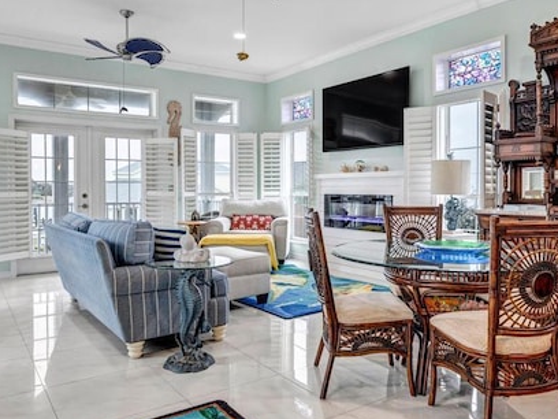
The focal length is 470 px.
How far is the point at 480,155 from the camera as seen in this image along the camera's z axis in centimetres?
497

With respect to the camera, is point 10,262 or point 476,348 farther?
point 10,262

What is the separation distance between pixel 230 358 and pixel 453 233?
294cm

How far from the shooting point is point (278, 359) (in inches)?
128

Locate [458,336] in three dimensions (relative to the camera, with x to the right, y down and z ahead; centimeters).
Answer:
(86, 60, 225)

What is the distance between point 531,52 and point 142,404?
14.6 feet

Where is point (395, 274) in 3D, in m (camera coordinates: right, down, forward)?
(0.67, 0.37, 2.70)

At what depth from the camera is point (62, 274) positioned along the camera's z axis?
4.78m

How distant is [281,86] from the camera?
8108 millimetres

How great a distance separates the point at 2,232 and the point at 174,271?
3.78 meters

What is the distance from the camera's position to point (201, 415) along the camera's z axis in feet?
8.04

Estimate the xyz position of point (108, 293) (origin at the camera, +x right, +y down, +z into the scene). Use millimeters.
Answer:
(-1146, 566, 3249)

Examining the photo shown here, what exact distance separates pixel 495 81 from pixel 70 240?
4266 millimetres

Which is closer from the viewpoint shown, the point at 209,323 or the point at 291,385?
the point at 291,385

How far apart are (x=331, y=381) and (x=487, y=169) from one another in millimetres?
3079

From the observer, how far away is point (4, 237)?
6060mm

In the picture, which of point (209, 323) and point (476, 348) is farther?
point (209, 323)

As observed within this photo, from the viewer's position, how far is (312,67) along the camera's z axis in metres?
7.37

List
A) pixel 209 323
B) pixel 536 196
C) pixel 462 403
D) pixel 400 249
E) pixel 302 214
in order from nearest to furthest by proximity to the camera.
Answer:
pixel 462 403 < pixel 400 249 < pixel 209 323 < pixel 536 196 < pixel 302 214

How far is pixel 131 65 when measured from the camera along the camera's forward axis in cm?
716

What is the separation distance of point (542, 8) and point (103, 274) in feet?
14.7

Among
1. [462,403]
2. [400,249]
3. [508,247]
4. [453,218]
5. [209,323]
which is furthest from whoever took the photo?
[453,218]

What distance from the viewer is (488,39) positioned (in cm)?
482
